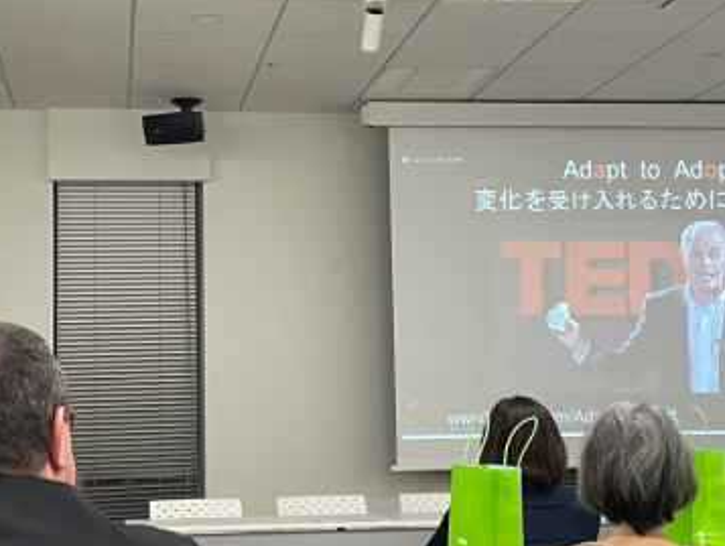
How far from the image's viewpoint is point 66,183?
27.7ft

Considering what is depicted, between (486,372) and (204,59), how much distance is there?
2.63 meters

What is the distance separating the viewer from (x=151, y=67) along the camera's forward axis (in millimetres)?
7404

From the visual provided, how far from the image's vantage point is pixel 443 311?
8.31 metres

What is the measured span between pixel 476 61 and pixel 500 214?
1.26 m

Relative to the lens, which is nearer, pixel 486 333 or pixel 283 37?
pixel 283 37

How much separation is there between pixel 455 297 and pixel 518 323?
0.44m

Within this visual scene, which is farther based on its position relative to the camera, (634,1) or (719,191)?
(719,191)

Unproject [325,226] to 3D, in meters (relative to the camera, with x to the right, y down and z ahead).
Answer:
(-0.24, -0.30, 8.69)

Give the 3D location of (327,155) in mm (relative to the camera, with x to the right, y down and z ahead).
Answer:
(-227, -772, 8737)

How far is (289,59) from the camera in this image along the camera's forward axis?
288 inches

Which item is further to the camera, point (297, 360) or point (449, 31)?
point (297, 360)

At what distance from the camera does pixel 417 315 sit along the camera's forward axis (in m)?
8.28

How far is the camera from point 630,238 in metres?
8.56

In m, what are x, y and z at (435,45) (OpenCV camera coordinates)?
(0.39, -1.21, 7.09)

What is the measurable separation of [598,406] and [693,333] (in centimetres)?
79

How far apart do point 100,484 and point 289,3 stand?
3581mm

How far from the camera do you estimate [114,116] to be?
8.41m

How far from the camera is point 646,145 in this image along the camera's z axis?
8.65 m

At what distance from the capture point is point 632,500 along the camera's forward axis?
3.02 m

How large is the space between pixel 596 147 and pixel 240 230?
92.1 inches
